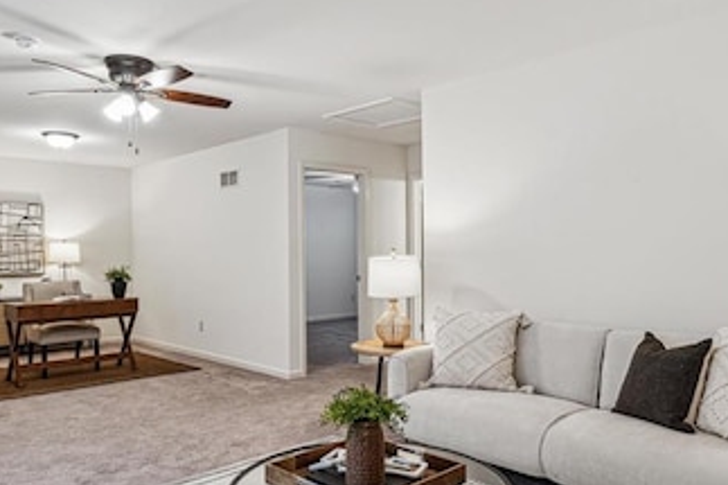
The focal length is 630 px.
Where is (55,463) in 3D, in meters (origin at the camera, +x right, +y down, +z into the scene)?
(-1.74, 1.24, 3.48)

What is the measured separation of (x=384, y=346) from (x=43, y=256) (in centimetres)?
532

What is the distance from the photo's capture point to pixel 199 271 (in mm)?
6985

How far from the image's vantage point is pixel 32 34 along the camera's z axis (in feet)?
10.8

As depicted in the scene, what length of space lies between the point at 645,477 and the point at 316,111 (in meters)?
3.69

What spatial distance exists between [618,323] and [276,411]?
7.98 ft

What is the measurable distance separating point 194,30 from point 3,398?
3.55 m

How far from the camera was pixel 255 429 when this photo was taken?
161 inches

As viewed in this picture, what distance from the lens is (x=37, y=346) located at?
6136 millimetres

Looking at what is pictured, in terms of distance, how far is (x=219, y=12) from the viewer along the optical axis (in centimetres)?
307

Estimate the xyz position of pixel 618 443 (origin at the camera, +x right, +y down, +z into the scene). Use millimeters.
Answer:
(1044, 825, 2574)

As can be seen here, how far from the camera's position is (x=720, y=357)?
2744 millimetres

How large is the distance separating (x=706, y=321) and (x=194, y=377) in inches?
169

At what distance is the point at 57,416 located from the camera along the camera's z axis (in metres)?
4.48

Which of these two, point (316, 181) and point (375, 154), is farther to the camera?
point (316, 181)

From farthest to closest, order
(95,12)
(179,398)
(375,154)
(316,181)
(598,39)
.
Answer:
(316,181) → (375,154) → (179,398) → (598,39) → (95,12)

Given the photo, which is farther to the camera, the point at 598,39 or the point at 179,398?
the point at 179,398

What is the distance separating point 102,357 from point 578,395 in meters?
5.22

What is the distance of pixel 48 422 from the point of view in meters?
4.31

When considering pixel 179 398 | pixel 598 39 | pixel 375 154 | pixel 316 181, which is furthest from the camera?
pixel 316 181

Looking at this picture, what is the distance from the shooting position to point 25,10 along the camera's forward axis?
9.78ft

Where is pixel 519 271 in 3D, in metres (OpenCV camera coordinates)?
(1.00, 0.19, 4.04)

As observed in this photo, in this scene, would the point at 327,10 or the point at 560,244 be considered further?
the point at 560,244
